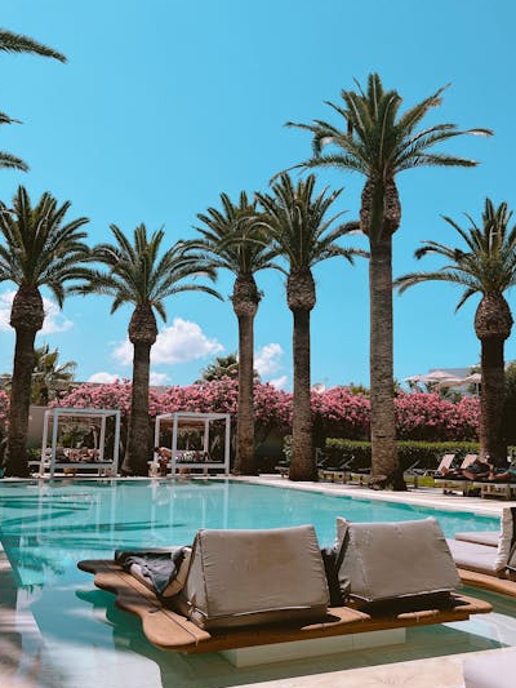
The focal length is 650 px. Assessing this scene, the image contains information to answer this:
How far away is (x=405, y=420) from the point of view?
1202 inches

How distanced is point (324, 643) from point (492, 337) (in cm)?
1757

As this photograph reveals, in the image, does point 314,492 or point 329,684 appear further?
point 314,492

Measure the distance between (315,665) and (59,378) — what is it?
4349cm

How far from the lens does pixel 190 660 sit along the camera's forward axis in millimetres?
4000

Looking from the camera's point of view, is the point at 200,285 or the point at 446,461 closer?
the point at 446,461

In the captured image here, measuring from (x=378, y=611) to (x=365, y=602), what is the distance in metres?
0.15

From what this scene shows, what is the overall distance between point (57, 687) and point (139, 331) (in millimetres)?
21762

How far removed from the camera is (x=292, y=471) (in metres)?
22.7

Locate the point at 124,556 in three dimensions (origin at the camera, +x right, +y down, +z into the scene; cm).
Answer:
(-114, 182, 551)

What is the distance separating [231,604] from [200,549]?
361mm

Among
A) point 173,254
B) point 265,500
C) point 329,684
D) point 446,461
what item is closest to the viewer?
point 329,684

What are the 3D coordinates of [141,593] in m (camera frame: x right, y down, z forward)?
(-0.85, 1.80, 4.66)

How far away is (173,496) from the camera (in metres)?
16.9

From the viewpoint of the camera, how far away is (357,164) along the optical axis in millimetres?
19362

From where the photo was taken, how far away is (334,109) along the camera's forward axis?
790 inches

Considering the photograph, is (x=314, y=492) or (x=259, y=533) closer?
(x=259, y=533)

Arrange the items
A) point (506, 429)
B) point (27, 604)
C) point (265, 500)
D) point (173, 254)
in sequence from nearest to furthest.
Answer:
point (27, 604)
point (265, 500)
point (173, 254)
point (506, 429)

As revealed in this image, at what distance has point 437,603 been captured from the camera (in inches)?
174

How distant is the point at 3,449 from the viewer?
2956 centimetres

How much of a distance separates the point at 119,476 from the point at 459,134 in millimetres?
16128

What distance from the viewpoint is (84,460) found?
24.6 m

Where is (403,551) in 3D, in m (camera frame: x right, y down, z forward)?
(0.99, 1.42, 4.40)
